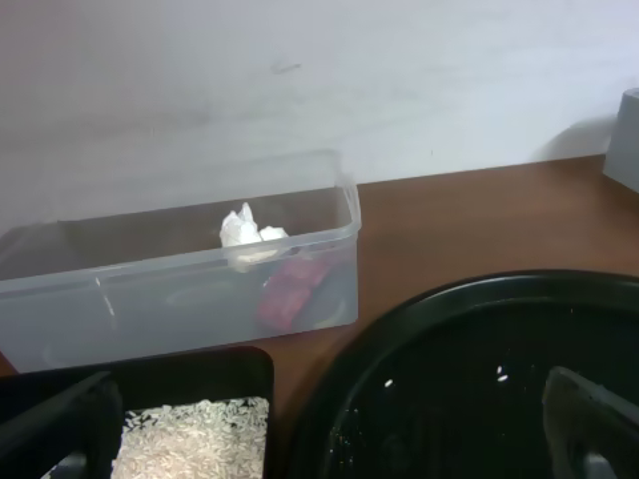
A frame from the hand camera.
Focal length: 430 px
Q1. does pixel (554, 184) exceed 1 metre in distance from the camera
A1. no

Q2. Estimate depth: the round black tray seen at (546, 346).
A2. ~0.312 metres

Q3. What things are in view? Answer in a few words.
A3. Clear plastic box, crumpled white item, pink item, black container of pale grains, round black tray, grey object, gripper fingers.

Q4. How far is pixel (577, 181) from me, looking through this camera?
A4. ~0.543 metres

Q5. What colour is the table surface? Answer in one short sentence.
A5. The table surface is brown.

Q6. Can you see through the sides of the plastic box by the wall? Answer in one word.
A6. Yes

